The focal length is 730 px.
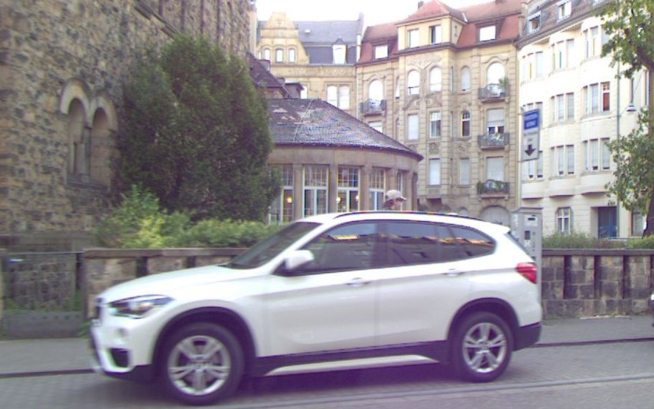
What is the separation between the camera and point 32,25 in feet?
44.5

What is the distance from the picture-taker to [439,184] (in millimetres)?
58110

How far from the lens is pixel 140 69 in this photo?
56.5 ft

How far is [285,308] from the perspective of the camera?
6.34 meters

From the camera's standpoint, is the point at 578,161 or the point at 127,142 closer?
the point at 127,142

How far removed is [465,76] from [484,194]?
952 cm

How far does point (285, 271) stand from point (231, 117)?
1133 centimetres

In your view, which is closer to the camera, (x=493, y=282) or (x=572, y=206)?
(x=493, y=282)

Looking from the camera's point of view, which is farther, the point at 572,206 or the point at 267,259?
the point at 572,206

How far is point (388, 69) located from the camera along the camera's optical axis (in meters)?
63.3

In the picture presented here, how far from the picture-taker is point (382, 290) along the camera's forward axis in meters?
6.63

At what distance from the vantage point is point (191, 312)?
6.40 metres

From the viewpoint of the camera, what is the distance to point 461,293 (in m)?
6.87

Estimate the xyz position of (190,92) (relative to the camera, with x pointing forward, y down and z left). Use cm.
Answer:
(1633, -235, 293)

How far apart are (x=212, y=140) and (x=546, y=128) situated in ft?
126

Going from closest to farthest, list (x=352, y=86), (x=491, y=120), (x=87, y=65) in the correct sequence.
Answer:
1. (x=87, y=65)
2. (x=491, y=120)
3. (x=352, y=86)

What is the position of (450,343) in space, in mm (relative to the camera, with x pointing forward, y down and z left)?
(6879, 1280, -1193)

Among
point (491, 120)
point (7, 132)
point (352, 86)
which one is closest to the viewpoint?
point (7, 132)

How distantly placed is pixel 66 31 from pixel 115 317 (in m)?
10.2

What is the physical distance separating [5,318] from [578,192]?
42.6m

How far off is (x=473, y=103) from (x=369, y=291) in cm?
5306

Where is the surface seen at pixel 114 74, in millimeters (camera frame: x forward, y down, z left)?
(17152, -2833, 4753)

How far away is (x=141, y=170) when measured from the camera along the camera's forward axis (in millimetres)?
16247
